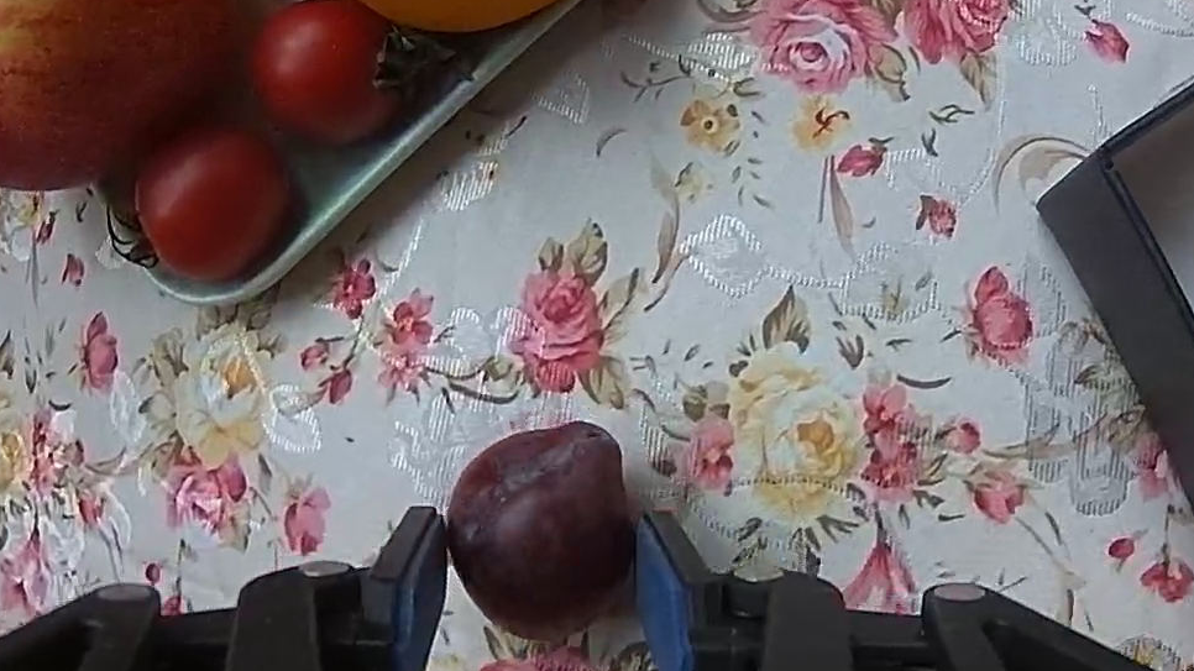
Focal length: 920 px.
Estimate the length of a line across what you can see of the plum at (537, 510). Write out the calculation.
Actual span ~ 3.2 cm
Opposite edges: (523, 431), (561, 639)
Span in pixels = sqrt((561 - 523)**2 + (639 - 431)**2) = 211 px
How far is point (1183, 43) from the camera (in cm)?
15.7
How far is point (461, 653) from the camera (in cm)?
18.0
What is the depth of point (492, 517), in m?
0.13
